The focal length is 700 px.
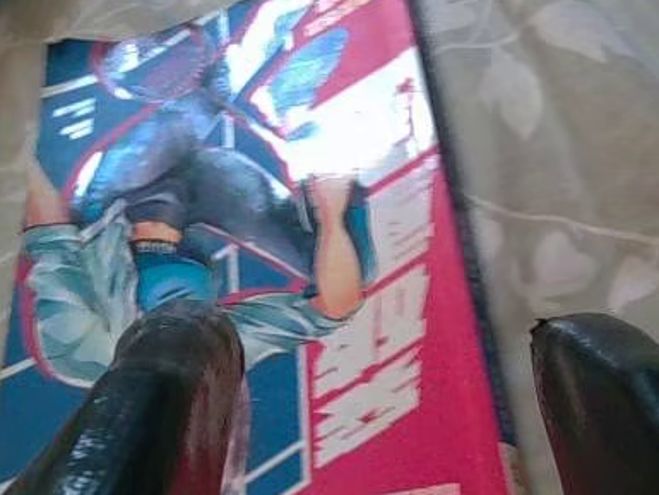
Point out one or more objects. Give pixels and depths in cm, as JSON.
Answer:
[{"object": "comic book", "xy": [245, 254], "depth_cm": 21.7}]

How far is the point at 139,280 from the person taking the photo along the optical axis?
225 millimetres

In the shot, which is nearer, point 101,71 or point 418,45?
point 418,45

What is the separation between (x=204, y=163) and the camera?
241 millimetres

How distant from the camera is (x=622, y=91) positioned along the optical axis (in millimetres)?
201

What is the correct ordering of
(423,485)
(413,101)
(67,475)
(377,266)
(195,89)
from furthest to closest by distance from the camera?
(195,89), (413,101), (377,266), (423,485), (67,475)

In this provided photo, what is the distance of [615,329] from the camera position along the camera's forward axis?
0.086 metres

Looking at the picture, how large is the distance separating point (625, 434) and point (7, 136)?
28.2 centimetres

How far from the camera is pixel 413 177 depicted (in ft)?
0.690

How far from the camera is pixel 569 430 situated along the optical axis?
0.302ft

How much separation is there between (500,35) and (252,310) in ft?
0.398

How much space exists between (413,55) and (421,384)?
115mm

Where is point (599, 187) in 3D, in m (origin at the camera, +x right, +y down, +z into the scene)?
(0.075, -0.017, 0.187)

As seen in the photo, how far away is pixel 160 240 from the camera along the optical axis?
230mm

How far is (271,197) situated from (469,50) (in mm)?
82

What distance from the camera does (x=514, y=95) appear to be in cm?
21.4

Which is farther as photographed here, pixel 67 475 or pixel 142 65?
pixel 142 65

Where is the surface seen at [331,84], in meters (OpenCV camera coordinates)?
(0.000, -0.055, 0.240)
